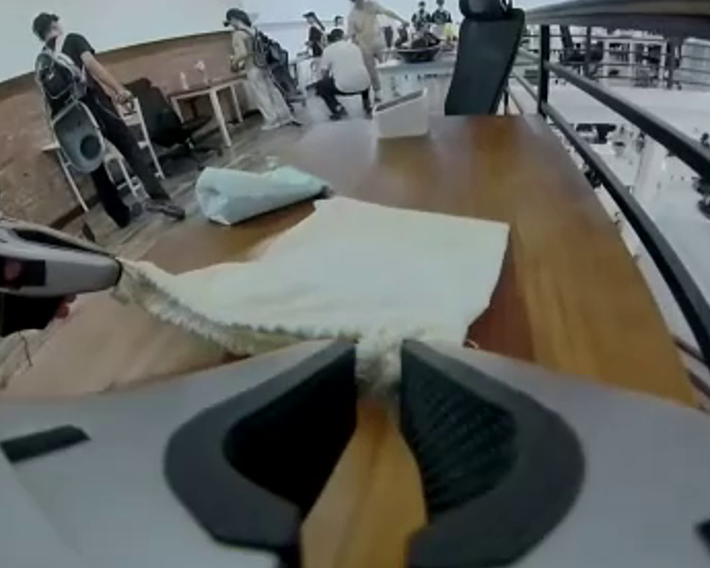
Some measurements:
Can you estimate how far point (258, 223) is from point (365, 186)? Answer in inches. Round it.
7 inches
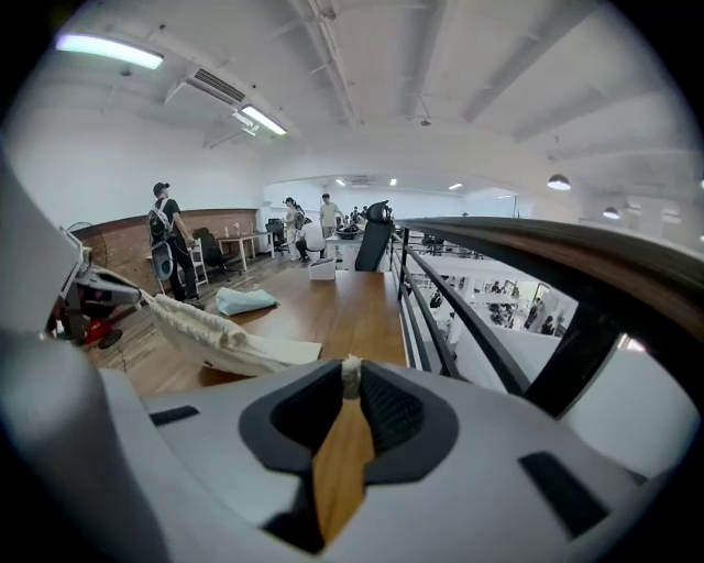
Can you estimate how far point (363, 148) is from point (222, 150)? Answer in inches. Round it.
131 inches
